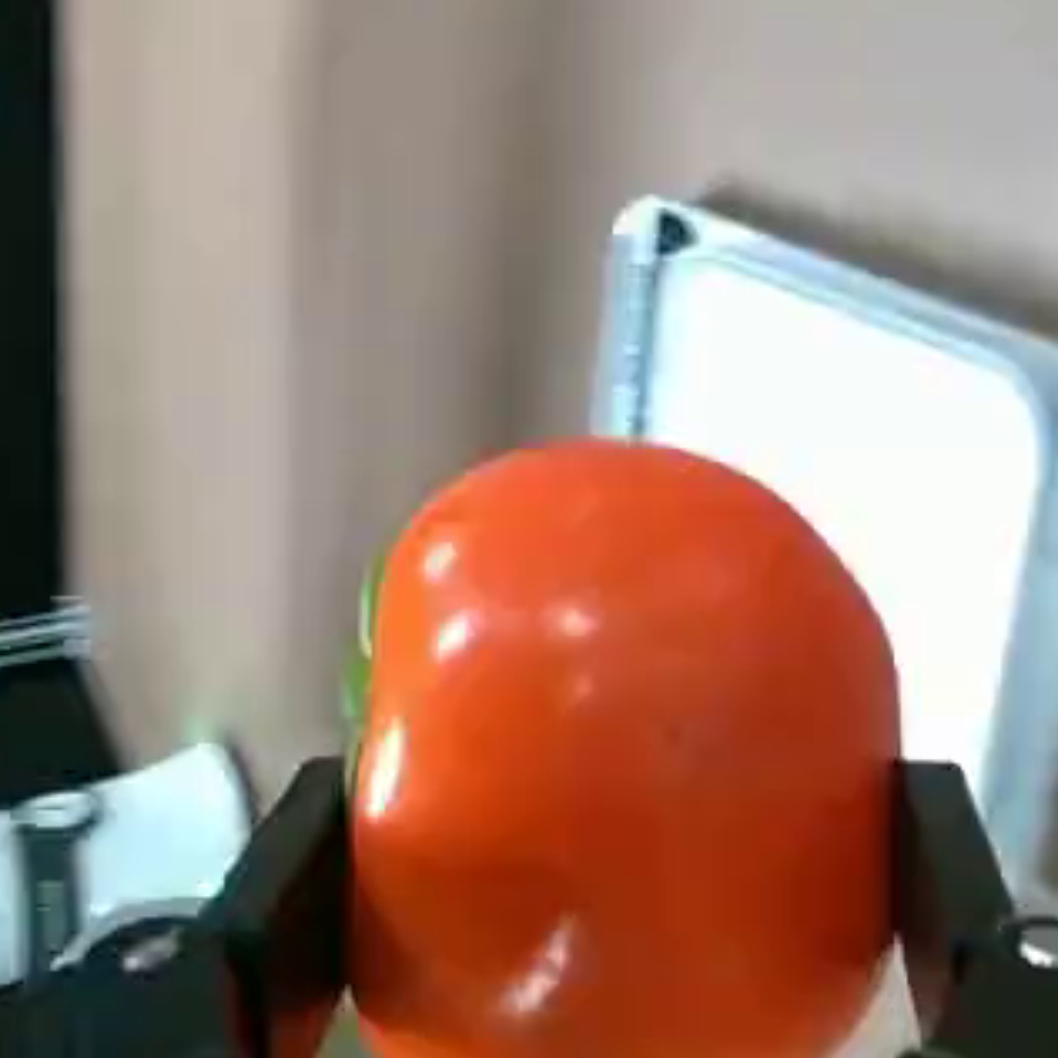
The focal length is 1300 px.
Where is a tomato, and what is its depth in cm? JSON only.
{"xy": [624, 781], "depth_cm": 12.0}
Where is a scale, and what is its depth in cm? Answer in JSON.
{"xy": [872, 473], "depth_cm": 30.9}
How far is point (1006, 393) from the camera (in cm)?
27.3
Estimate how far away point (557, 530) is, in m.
0.131
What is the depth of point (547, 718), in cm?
12.0
